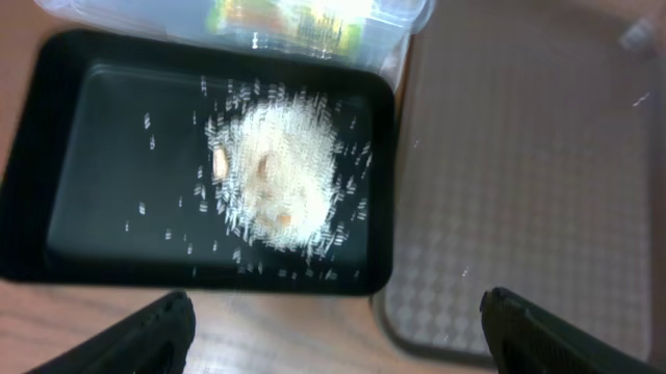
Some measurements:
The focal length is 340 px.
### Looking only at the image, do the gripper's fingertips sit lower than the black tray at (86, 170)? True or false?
True.

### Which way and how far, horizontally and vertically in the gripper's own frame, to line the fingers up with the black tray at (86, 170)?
Left 7.8 inches; down 1.3 inches.

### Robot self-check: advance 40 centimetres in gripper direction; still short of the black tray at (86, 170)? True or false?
False.

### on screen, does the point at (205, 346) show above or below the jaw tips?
Below.

